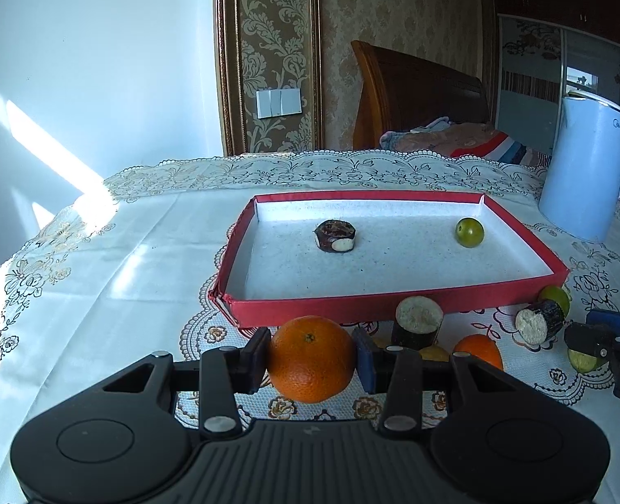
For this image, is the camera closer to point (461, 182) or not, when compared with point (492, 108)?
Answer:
yes
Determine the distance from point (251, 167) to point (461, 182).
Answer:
0.402 m
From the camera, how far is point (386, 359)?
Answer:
I'd say 0.101 m.
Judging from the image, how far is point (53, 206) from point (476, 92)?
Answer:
The distance is about 2.697 m.
